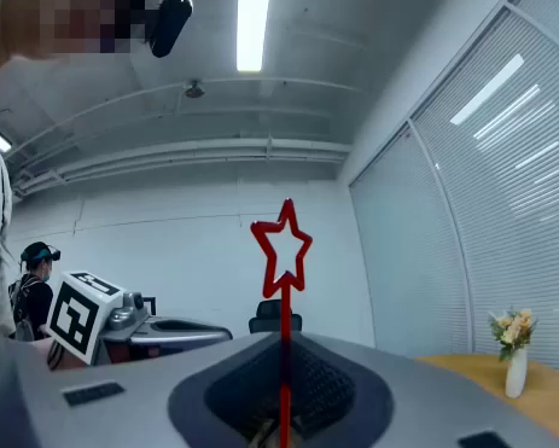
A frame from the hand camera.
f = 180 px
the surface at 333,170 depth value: 254 cm.
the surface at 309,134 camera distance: 251 cm.
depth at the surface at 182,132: 230 cm.
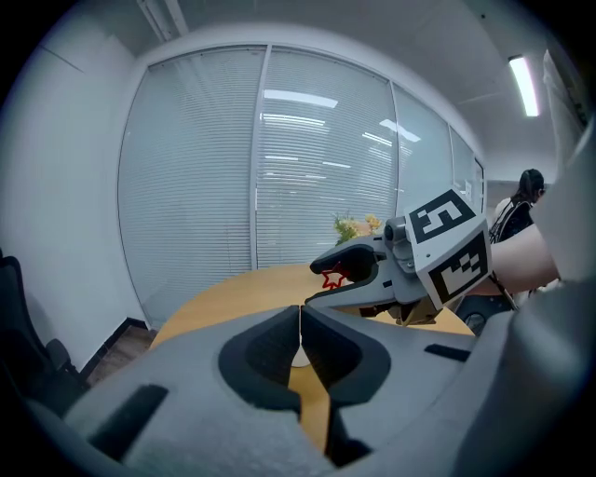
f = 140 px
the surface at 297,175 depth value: 81 cm.
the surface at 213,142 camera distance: 67 cm.
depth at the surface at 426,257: 8 cm.
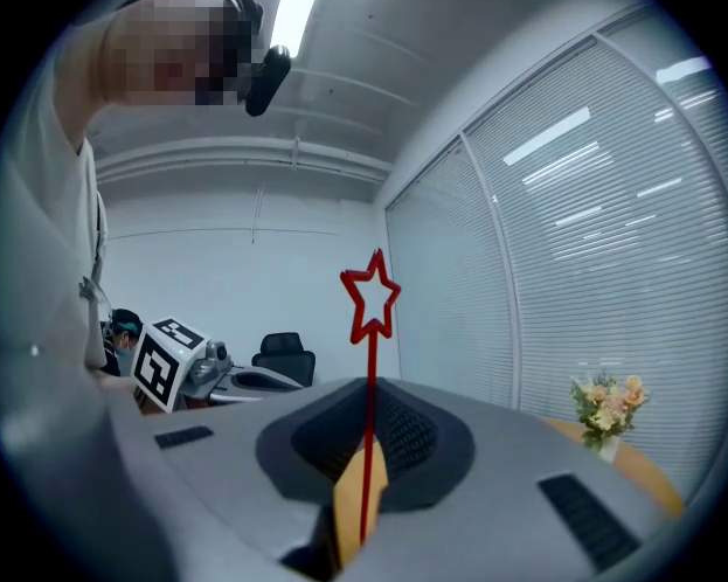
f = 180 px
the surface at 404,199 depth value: 151 cm.
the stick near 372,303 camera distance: 177 cm.
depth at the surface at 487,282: 84 cm.
